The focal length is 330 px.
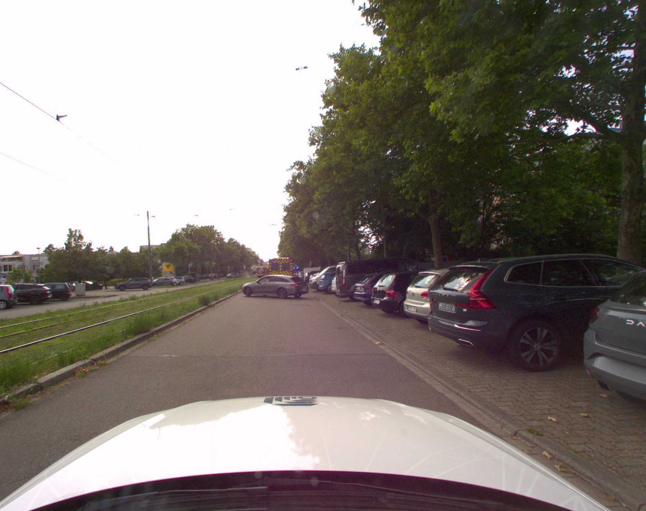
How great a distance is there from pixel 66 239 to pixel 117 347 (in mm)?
41259

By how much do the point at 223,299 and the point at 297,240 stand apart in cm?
4198

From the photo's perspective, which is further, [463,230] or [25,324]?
[463,230]

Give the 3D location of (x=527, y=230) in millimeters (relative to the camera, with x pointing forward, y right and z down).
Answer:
(26966, 15343, -1781)

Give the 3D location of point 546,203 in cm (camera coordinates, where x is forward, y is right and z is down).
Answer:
(2115, 1305, -298)

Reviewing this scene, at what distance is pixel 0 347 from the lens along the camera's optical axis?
21.3 feet

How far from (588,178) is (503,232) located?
1286 cm

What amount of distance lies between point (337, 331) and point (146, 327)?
4.93 meters

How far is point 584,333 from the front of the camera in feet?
12.5

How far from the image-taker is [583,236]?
95.9 feet

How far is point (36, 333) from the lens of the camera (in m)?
8.21

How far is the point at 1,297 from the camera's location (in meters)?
18.1

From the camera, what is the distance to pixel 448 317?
5704mm

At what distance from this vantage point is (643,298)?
329cm

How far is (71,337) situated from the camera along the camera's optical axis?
24.5 ft

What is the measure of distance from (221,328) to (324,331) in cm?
284

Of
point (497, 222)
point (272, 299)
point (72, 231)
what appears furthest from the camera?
point (72, 231)

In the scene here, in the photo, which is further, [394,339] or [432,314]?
[394,339]

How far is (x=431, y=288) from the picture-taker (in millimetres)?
6247

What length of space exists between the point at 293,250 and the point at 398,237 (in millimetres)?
26660

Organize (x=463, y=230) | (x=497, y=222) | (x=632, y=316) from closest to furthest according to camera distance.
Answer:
(x=632, y=316) → (x=463, y=230) → (x=497, y=222)

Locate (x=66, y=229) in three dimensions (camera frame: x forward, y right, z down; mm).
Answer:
(38564, -33142, -3367)
